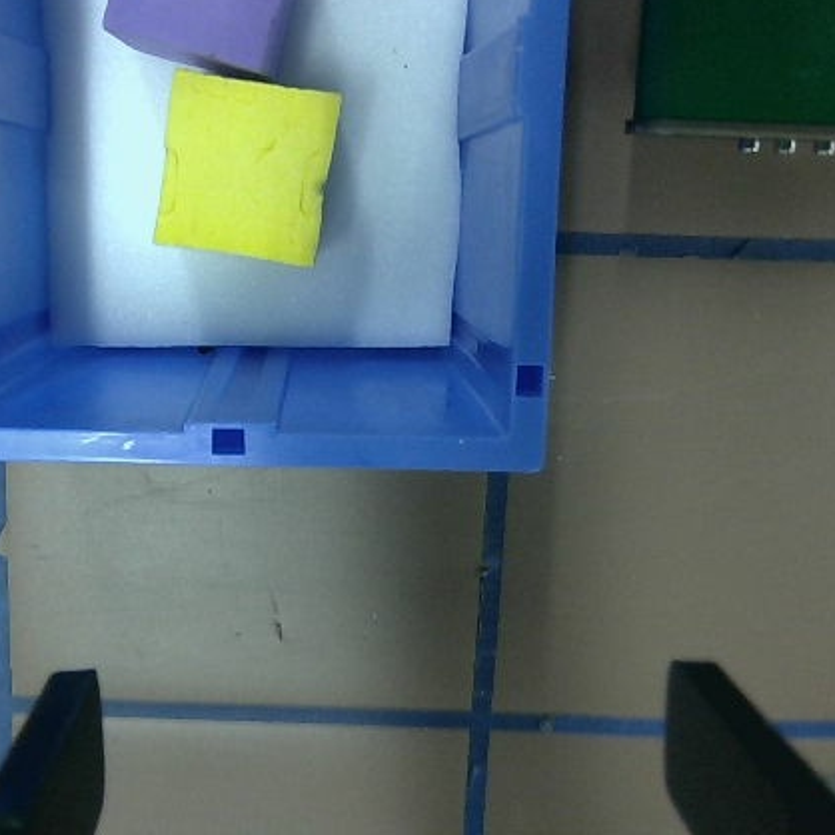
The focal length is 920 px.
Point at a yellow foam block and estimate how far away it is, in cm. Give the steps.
Position in the image: (248, 144)
Edges: (232, 253), (258, 83)
Span in pixels = √((258 - 232)² + (253 - 83)²) = 172 px
Physical span ≈ 6.0 cm
Depth = focal length · physical span / span in pixels = 920 · 6.0 / 172 = 32.1 cm
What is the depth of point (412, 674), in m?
0.463
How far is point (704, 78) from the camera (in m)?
0.340
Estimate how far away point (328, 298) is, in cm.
39.4
